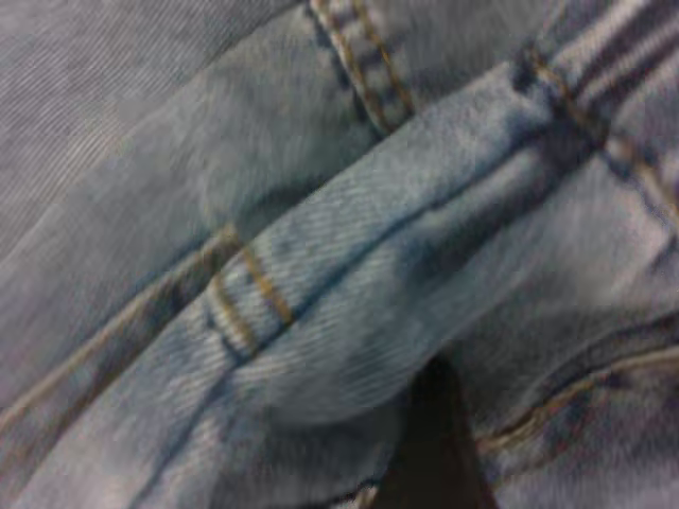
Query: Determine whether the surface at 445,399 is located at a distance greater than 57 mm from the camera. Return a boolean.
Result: true
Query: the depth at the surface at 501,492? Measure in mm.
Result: 119 mm
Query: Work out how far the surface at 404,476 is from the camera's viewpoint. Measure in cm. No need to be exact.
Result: 9 cm
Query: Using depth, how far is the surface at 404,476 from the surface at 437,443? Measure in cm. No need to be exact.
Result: 1 cm
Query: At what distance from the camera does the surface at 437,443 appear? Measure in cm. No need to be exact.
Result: 9 cm
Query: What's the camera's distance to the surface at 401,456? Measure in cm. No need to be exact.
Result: 9 cm
